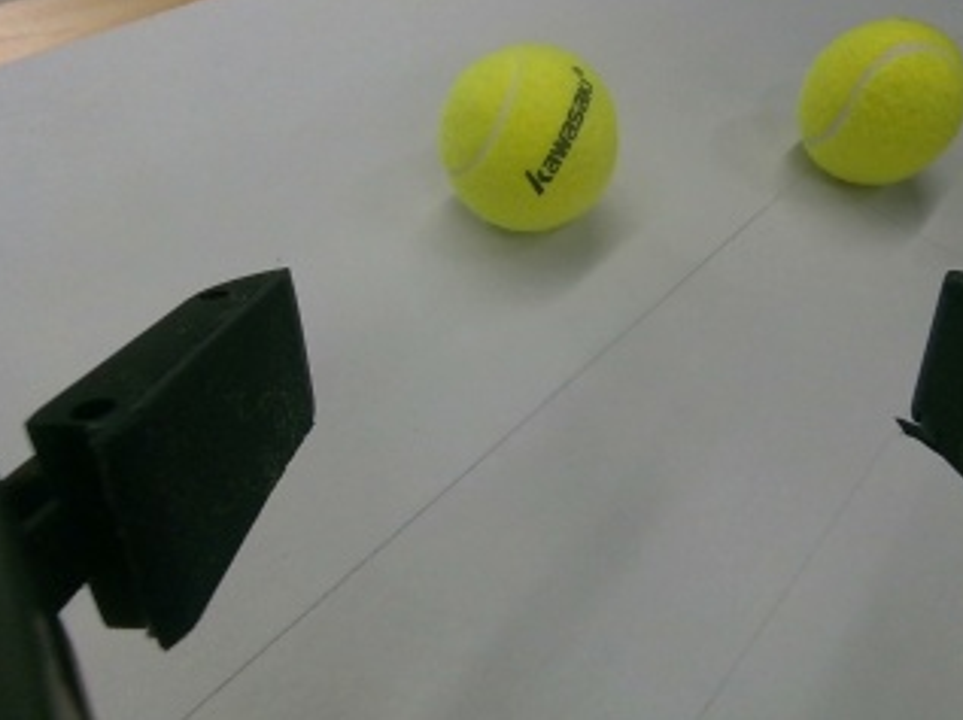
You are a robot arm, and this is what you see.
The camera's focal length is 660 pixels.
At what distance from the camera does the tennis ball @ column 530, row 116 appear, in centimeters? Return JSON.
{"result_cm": 21.5}
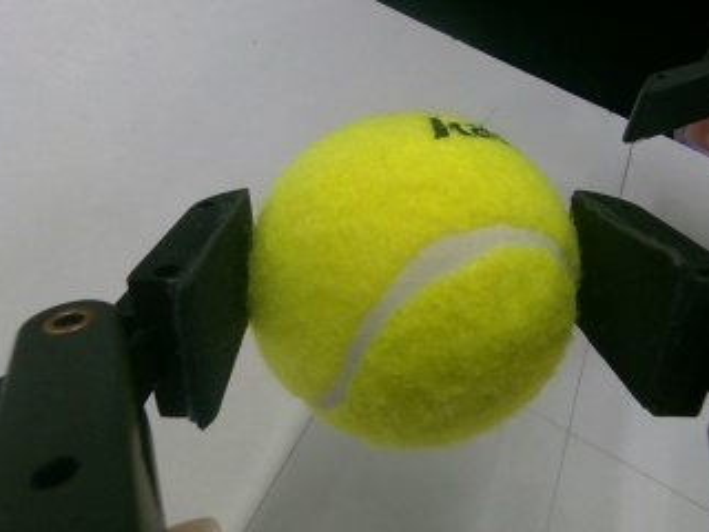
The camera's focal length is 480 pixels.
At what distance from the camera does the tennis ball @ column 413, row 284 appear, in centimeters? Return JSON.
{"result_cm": 6.5}
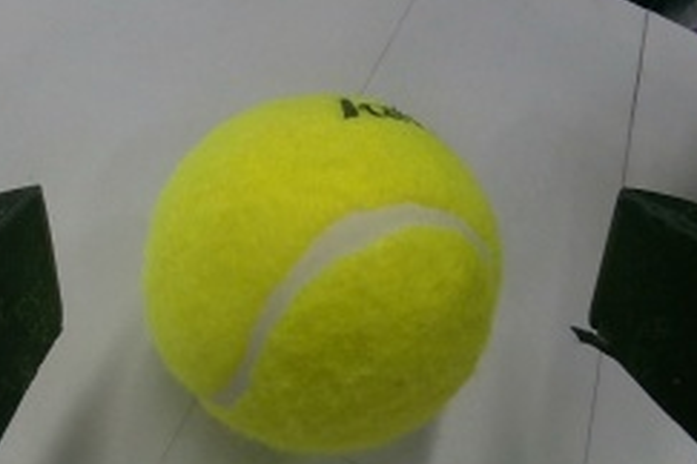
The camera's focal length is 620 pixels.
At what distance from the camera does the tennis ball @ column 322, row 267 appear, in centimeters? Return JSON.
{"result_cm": 9.0}
